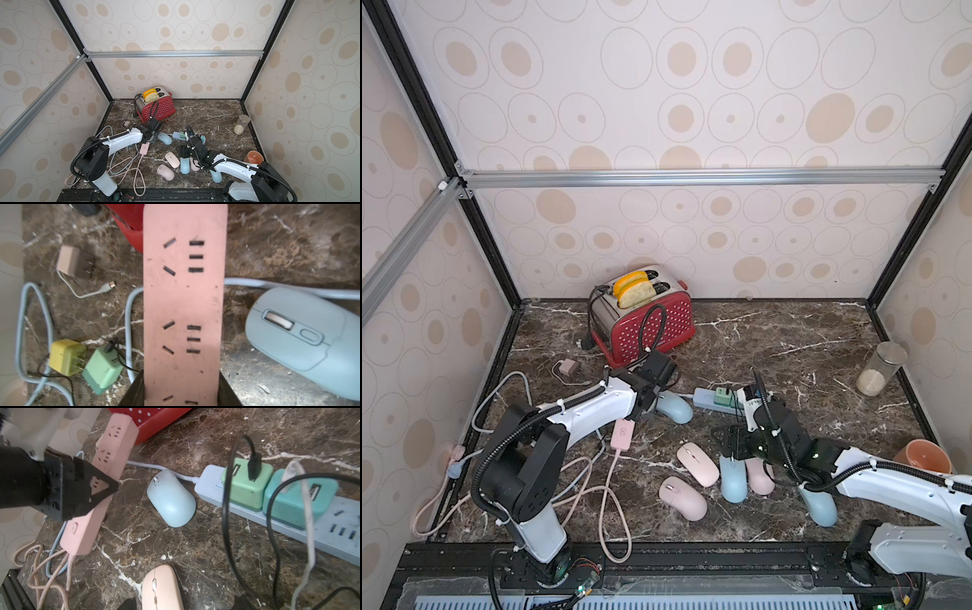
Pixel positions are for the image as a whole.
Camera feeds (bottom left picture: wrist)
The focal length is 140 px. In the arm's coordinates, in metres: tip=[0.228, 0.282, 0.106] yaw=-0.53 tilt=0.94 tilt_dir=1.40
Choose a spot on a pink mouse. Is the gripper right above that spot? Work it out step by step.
Pink mouse: at (165, 607)
Going straight down, the gripper lands at: (219, 597)
Offset right in the picture ≈ -0.062 m
Offset up in the picture ≈ -0.011 m
Picture right, in the arm's axes = (cos(yaw), sin(yaw)) = (cos(-0.53), sin(-0.53)) = (0.863, -0.506)
Picture up, in the arm's axes = (-sin(yaw), cos(yaw)) = (0.506, 0.863)
Move = offset right · picture right + offset up · picture up = -0.062 · (0.863, -0.506) + (-0.011) · (0.506, 0.863) = (-0.059, 0.022) m
Target = tip + move = (0.228, 0.282) + (-0.059, 0.022) = (0.169, 0.304) m
Distance to move = √((-0.059)² + 0.022²) = 0.063 m
Lined up (within 0.02 m)? 0.063 ≥ 0.02, so no
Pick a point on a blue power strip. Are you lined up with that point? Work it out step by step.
Blue power strip: at (345, 530)
Going straight down, the gripper lands at: (219, 597)
Offset right in the picture ≈ 0.120 m
Offset up in the picture ≈ 0.054 m
Picture right, in the arm's axes = (cos(yaw), sin(yaw)) = (cos(-0.53), sin(-0.53)) = (0.863, -0.506)
Picture up, in the arm's axes = (-sin(yaw), cos(yaw)) = (0.506, 0.863)
Move = offset right · picture right + offset up · picture up = 0.120 · (0.863, -0.506) + 0.054 · (0.506, 0.863) = (0.131, -0.014) m
Target = tip + move = (0.228, 0.282) + (0.131, -0.014) = (0.359, 0.268) m
Distance to move = √(0.131² + (-0.014)²) = 0.132 m
Lined up (within 0.02 m)? 0.132 ≥ 0.02, so no
